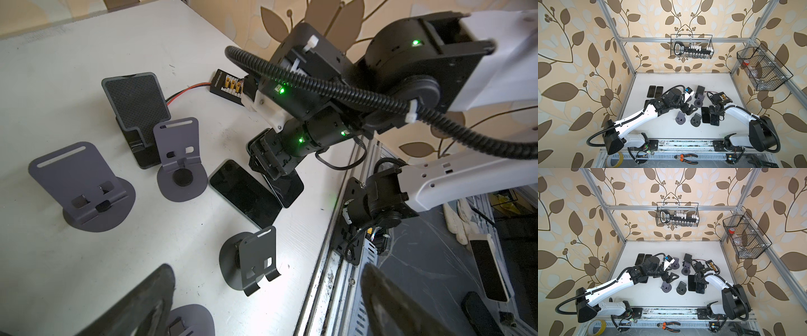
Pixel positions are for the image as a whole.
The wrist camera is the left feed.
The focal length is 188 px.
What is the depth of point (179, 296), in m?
0.272
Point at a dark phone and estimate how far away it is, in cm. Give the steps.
Position in the image: (244, 191)
Endpoints: (217, 169), (274, 219)
Span in pixels = sqrt((274 - 217)^2 + (219 - 169)^2) = 76 px
Physical span ≈ 14.7 cm
Distance = focal length * physical span / span in pixels = 188 * 14.7 / 76 = 36.4 cm
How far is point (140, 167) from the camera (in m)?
0.324
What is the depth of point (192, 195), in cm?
33.9
